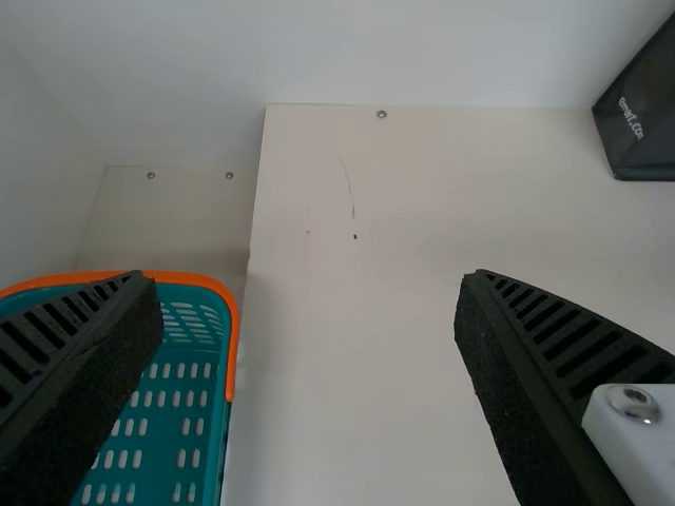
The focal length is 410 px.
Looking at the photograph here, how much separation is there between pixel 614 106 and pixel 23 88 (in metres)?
0.800

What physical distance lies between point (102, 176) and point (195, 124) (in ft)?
0.710

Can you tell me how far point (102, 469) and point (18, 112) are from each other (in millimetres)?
466

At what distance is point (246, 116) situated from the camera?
2.048 feet

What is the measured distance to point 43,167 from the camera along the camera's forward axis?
58.5 centimetres

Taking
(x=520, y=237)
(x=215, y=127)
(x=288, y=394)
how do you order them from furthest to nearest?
1. (x=215, y=127)
2. (x=520, y=237)
3. (x=288, y=394)

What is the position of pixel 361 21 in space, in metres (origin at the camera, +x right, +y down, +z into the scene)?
(0.028, -0.270, 0.490)

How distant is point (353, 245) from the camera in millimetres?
501

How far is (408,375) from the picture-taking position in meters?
0.432

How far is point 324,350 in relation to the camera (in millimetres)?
443

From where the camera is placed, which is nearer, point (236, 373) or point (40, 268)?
point (236, 373)

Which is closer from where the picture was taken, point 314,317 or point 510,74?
point 314,317

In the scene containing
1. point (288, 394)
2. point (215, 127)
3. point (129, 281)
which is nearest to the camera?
point (129, 281)

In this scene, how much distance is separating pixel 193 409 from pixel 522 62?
2.012 feet

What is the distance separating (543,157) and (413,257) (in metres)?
0.247

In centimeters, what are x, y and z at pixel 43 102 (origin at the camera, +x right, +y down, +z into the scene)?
(-41.7, -20.4, 57.8)

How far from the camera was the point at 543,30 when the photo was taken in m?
0.501

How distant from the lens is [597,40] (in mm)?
512

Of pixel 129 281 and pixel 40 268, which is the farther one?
pixel 40 268

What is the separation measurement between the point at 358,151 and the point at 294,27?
17.2cm

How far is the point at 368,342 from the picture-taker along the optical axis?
0.448 meters

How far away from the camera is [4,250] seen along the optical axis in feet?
1.721

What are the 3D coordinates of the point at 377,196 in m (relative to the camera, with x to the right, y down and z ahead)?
(0.051, -0.064, 0.533)
